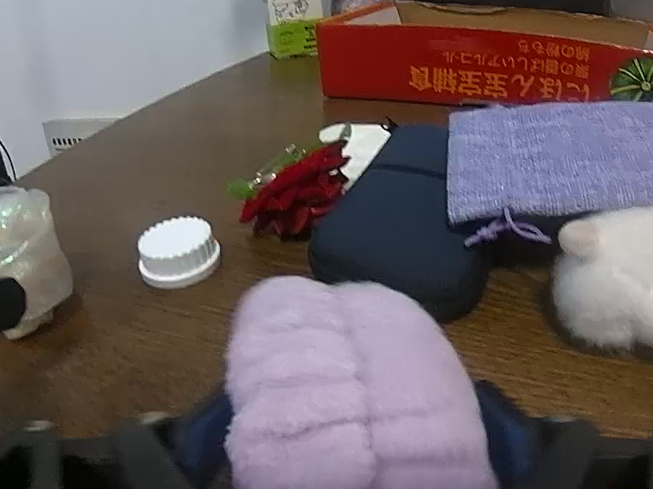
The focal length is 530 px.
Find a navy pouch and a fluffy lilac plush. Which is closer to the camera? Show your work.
Navy pouch: pixel (389, 231), depth ≈ 20.9 cm
Fluffy lilac plush: pixel (357, 433), depth ≈ 9.4 cm
Depths: 9.4 < 20.9
Answer: fluffy lilac plush
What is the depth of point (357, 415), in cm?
9.6
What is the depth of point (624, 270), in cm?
16.5
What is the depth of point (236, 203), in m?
0.307
